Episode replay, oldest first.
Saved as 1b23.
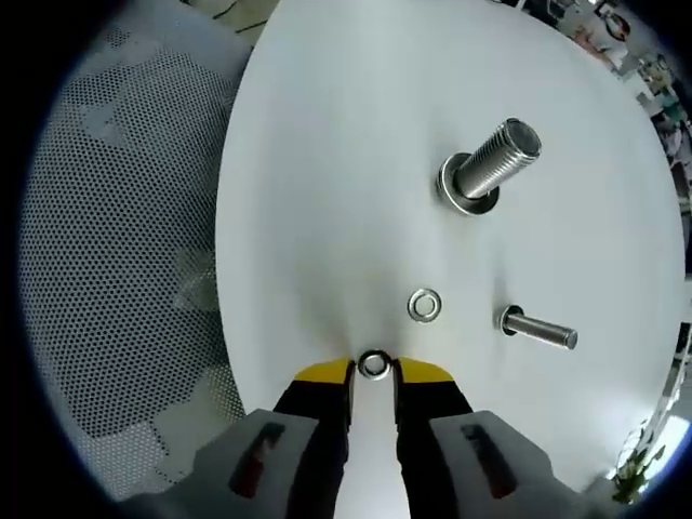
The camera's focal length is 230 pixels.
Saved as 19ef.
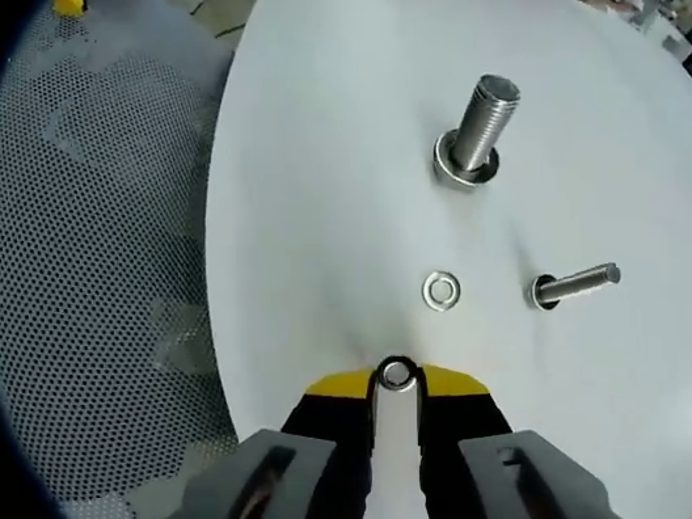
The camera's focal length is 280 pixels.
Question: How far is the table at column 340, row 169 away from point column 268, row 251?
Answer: 6.3cm

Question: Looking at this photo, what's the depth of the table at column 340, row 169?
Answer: Approximately 15.8cm.

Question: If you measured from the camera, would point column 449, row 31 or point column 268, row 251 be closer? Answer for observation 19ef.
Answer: Should be point column 268, row 251.

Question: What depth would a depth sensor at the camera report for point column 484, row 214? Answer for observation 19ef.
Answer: 14.2cm or so.

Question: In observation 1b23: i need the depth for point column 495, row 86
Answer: Maybe 13.5cm.

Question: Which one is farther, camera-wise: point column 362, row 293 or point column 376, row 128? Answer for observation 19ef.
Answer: That would be point column 376, row 128.

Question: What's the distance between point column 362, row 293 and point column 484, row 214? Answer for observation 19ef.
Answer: Somewhere around 8.2cm.

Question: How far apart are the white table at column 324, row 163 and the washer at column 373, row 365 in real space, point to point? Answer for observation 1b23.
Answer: That's roughly 12.6cm.

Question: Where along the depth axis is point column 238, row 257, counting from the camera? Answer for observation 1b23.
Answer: Approximately 12.9cm.

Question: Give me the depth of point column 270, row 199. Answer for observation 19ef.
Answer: Looks like 15.9cm.

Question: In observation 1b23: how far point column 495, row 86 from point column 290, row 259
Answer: Around 22.6cm, point to point.

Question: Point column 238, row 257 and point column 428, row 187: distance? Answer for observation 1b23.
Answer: I get 12.6cm.

